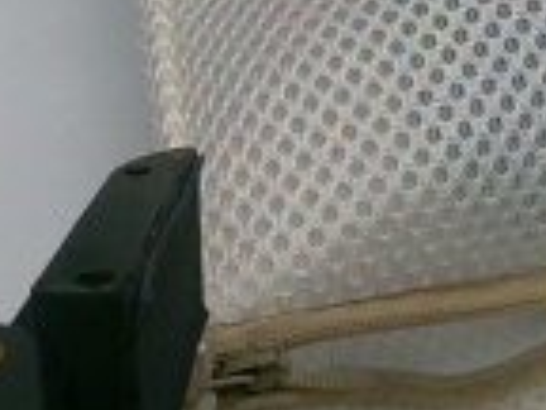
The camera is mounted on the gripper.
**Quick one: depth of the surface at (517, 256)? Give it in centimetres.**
About 12.2 centimetres.

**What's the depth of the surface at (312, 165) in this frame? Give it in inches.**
Roughly 4.9 inches.

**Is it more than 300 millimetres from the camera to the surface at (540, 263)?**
No.

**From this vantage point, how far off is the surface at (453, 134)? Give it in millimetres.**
The camera is 119 millimetres from the surface at (453, 134).

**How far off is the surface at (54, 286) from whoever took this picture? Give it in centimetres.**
Roughly 7.4 centimetres.

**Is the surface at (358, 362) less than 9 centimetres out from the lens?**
No.

